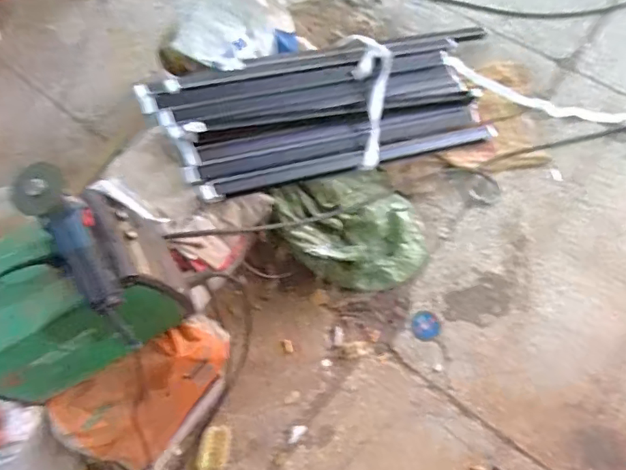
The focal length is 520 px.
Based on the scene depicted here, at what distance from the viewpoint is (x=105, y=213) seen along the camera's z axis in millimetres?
990

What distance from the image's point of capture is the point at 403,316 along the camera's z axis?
57.82 inches

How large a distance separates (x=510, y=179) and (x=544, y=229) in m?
0.194

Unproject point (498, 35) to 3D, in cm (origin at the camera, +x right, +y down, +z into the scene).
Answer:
(68.1, -73.1, 190.2)

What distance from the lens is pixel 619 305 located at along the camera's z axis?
147.1cm

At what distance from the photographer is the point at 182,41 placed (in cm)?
155.7

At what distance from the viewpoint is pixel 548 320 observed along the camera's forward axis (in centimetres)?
144.3

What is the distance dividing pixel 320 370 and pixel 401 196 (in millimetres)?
562

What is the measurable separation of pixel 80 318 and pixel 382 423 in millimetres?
809

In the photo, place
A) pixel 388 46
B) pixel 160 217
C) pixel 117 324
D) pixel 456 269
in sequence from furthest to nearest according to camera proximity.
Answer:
pixel 388 46 → pixel 456 269 → pixel 160 217 → pixel 117 324

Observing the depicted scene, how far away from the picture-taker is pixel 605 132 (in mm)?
1727

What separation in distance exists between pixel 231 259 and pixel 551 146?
1130 millimetres

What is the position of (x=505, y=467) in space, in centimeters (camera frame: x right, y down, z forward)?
(47.6, 57.4, 128.3)

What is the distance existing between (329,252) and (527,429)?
684 mm

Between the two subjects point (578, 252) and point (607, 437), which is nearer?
point (607, 437)

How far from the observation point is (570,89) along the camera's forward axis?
1792mm

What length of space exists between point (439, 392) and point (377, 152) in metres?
0.684

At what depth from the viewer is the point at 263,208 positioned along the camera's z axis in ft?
4.348

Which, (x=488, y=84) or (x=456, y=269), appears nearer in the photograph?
(x=456, y=269)

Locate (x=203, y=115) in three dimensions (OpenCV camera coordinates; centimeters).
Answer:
(-28.2, -30.5, 132.9)

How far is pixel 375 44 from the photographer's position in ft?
5.237

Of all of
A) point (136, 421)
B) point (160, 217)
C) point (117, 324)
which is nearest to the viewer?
point (117, 324)

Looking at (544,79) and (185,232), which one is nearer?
(185,232)
